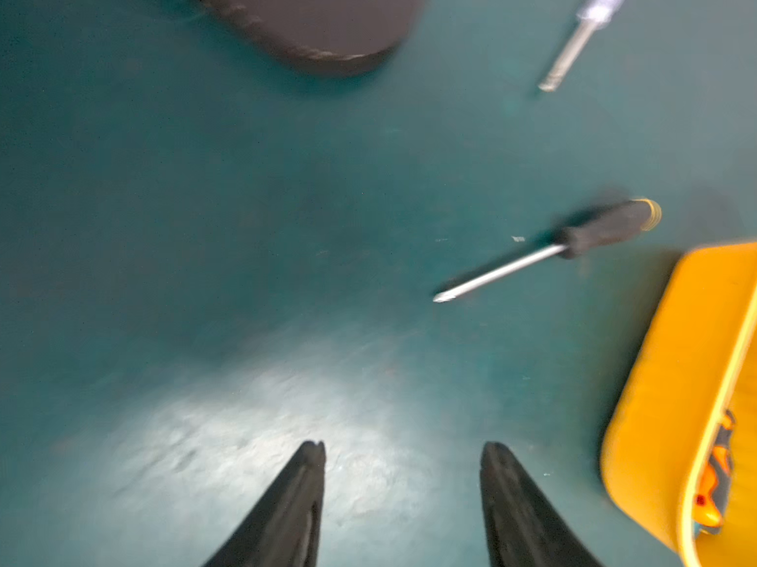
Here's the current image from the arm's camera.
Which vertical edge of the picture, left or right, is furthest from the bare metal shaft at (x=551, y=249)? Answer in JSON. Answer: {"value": "left"}
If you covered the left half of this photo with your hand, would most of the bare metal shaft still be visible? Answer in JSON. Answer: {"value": "yes"}
